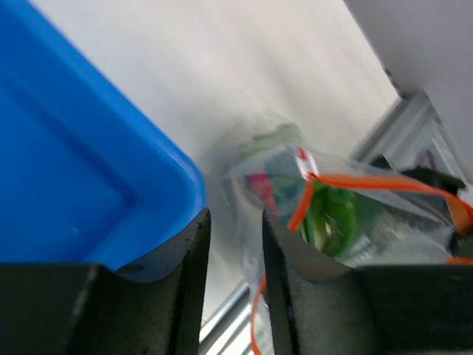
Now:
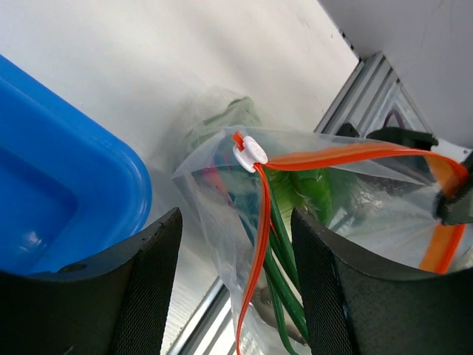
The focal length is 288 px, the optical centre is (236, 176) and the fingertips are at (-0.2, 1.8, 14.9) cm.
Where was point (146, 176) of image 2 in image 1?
[201, 180]
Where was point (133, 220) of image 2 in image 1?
[187, 216]
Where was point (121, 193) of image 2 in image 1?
[181, 193]
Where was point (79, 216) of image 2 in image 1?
[135, 208]
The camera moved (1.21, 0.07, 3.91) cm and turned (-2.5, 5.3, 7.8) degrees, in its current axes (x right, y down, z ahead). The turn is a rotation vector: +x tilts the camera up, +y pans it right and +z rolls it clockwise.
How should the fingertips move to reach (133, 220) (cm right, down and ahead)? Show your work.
Same point in image 1: (187, 216)
Lens distortion: small
With the camera's turn undone = (187, 216) rotated by (2.5, -5.3, -7.8) degrees = (165, 212)
Disparity in x = 165 - 133 = 32 px
Pixels from centre = 165 - 236 = -71 px
Depth = (focal length × move right - pixels from centre × move ahead) / disparity = (288 × 1.21 - (-71) × 3.91) / 32 = (348.48 - (-277.61)) / 32 = 626.09 / 32 = 19.6 cm
Right of the camera = (x - centre x) × depth / focal length = (133 - 236) × 19.6 / 288 = -7.0 cm
Down from the camera = (y - centre y) × depth / focal length = (220 - 176) × 19.6 / 288 = 3.0 cm
Offset = (right, down, depth) - fingertips = (-7.0, 3.0, 19.6) - (-0.2, 1.8, 14.9) = (-6.8, 1.2, 4.7) cm
If I closed now, would that point be between the fingertips? no
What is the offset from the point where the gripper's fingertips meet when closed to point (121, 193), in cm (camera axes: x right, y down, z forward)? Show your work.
Same point in image 1: (181, 193)
Lens distortion: small
With the camera's turn undone = (181, 193) rotated by (2.5, -5.3, -7.8) degrees = (155, 190)
Disparity in x = 155 - 121 = 34 px
Pixels from centre = 155 - 236 = -81 px
Depth = (focal length × move right - pixels from centre × move ahead) / disparity = (288 × 1.21 - (-81) × 3.91) / 34 = (348.48 - (-316.71)) / 34 = 665.19 / 34 = 19.6 cm
Right of the camera = (x - centre x) × depth / focal length = (121 - 236) × 19.6 / 288 = -7.8 cm
Down from the camera = (y - centre y) × depth / focal length = (193 - 176) × 19.6 / 288 = 1.2 cm
Offset = (right, down, depth) - fingertips = (-7.8, 1.2, 19.6) - (-0.2, 1.8, 14.9) = (-7.6, -0.6, 4.7) cm
If I closed now, would that point be between the fingertips? no
